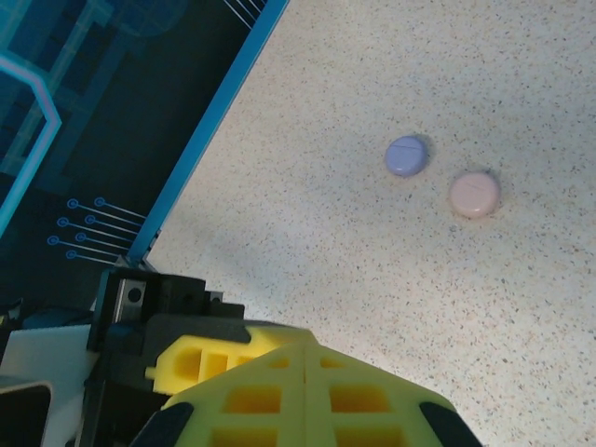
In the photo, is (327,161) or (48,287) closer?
(327,161)

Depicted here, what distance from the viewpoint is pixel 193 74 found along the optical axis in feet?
2.223

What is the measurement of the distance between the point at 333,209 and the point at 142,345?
376mm

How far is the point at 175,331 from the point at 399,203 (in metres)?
0.358

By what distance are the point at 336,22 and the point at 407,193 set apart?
0.329 m

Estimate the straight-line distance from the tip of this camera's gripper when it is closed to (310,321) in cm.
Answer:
37.3

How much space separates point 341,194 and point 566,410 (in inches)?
12.50

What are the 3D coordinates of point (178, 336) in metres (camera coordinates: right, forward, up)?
(-0.042, 0.125, -0.038)

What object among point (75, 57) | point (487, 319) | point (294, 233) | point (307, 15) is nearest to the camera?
point (487, 319)

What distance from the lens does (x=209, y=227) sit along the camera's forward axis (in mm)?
604

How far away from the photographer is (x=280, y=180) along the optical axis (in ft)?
1.805

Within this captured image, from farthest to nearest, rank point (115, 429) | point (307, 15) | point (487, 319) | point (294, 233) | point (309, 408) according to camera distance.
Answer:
point (307, 15), point (294, 233), point (487, 319), point (115, 429), point (309, 408)

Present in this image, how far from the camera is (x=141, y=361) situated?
0.127 m

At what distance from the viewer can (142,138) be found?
0.661 meters

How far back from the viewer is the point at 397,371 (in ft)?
1.263

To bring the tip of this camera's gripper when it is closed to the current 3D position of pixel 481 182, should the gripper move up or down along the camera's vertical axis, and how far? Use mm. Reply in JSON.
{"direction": "up", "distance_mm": 80}

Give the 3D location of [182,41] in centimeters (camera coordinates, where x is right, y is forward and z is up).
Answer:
(-20.7, 63.7, 32.8)

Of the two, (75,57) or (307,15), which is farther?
(307,15)

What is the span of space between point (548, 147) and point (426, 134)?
128 millimetres

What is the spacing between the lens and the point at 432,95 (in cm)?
45.3

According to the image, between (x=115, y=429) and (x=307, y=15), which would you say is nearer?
(x=115, y=429)

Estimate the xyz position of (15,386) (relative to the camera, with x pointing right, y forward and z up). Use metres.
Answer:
(-0.098, 0.124, -0.055)

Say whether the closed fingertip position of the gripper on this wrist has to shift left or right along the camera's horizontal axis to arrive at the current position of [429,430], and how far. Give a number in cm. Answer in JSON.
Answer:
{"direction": "right", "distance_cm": 1.8}

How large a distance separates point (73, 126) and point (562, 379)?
710 millimetres

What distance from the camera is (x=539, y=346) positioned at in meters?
0.325

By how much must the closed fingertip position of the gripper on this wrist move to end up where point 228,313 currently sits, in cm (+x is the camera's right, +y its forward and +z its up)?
(-3.6, 8.6, -0.8)

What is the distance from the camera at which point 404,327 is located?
394 millimetres
